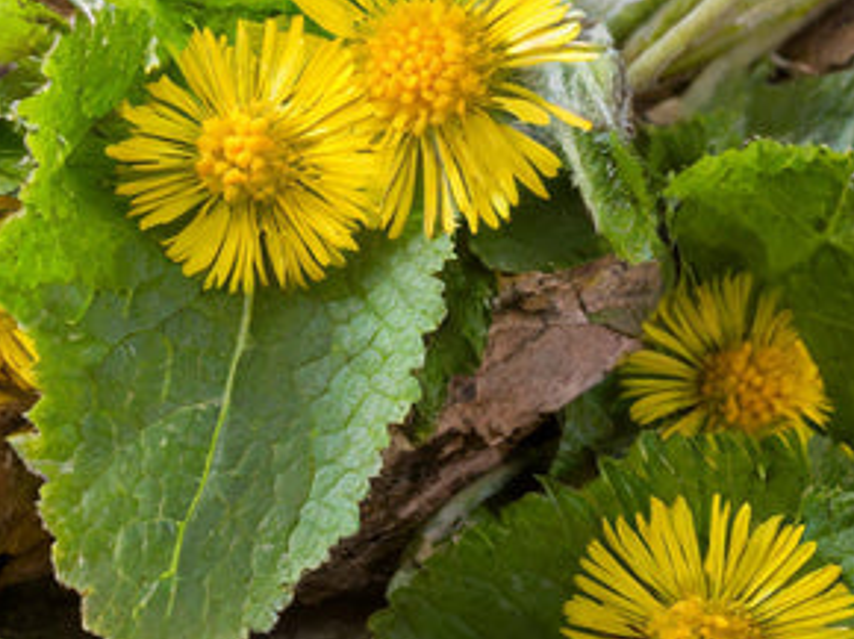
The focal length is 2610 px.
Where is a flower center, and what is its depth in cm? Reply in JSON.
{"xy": [425, 63], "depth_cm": 24.2}
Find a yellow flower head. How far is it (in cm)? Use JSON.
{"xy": [446, 54], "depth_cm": 24.2}
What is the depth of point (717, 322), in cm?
27.8
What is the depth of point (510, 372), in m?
0.272
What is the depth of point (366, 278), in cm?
24.8
